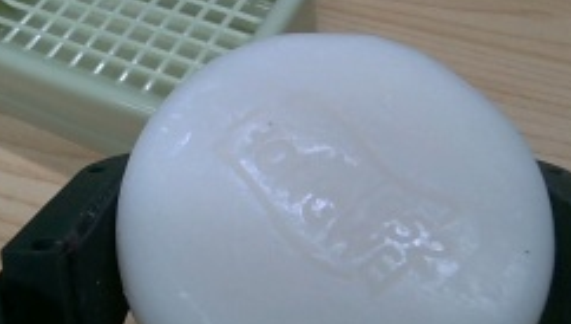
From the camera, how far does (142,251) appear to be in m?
0.072

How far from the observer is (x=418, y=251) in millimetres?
68

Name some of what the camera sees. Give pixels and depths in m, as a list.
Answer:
- round white soap bar (338,240): 0.068 m
- dish (119,15): 0.182 m

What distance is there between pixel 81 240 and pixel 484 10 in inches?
7.17

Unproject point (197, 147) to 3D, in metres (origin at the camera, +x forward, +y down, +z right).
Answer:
(0.075, -0.002, -0.013)

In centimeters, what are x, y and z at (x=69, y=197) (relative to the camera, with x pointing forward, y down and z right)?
(7.8, 0.5, -3.3)

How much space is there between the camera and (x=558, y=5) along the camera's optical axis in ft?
0.659

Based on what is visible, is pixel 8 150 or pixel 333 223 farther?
pixel 8 150

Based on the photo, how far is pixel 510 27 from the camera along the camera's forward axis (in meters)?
0.196

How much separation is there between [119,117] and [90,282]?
0.271 ft

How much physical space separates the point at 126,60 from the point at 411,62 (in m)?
0.115

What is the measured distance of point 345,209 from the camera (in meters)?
0.070

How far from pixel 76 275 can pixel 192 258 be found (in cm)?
1.5

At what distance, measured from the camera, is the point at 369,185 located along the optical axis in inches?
2.81

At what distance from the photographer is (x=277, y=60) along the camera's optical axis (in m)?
0.082

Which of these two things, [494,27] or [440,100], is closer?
[440,100]

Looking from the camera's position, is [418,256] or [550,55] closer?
[418,256]

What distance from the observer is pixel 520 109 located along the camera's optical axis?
0.576 feet
